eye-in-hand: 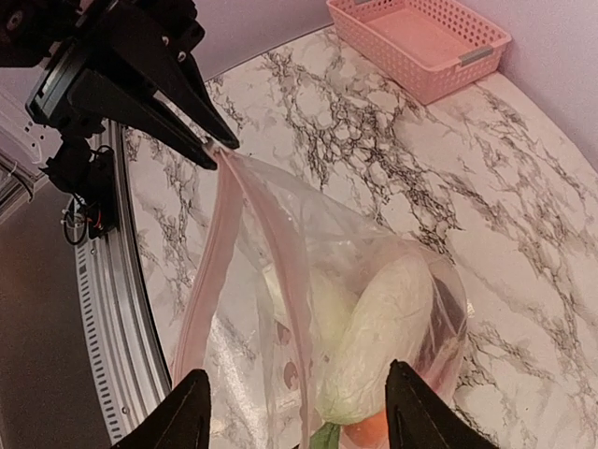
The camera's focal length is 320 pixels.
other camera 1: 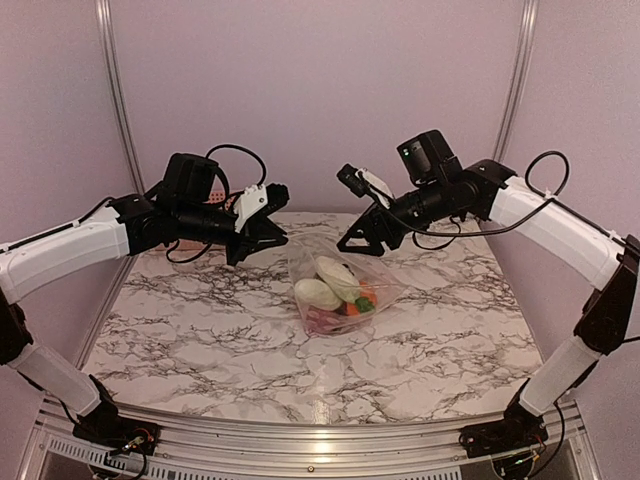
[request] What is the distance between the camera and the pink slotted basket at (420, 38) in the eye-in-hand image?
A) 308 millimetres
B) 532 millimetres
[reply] B) 532 millimetres
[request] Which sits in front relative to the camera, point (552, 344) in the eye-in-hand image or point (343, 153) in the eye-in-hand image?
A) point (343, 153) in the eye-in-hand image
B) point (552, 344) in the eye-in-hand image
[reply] B) point (552, 344) in the eye-in-hand image
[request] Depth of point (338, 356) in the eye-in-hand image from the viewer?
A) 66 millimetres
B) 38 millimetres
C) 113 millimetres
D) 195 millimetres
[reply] D) 195 millimetres
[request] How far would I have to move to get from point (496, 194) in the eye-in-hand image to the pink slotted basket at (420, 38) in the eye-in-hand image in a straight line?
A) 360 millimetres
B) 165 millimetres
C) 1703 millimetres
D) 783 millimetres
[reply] A) 360 millimetres
